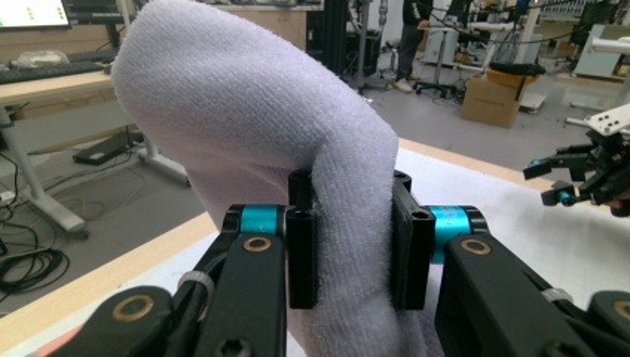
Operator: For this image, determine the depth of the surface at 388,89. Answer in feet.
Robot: 12.1 ft.
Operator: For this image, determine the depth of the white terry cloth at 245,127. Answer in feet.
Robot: 0.3 ft.
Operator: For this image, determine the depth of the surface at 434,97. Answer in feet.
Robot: 11.4 ft.
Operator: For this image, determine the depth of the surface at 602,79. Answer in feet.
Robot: 13.1 ft.
